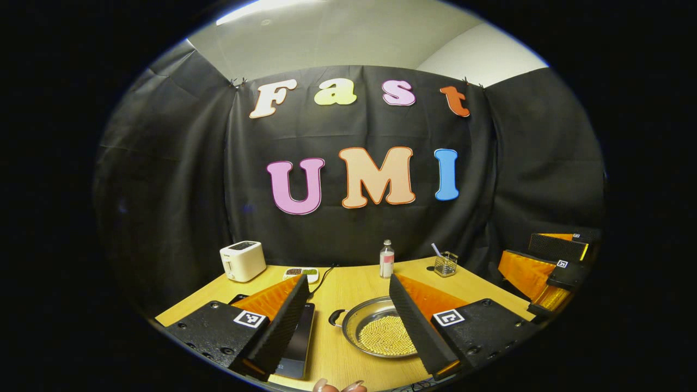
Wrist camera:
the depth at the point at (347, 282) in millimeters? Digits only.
651
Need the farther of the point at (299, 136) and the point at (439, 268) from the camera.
point at (299, 136)
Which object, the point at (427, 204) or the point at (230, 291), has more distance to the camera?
point at (427, 204)
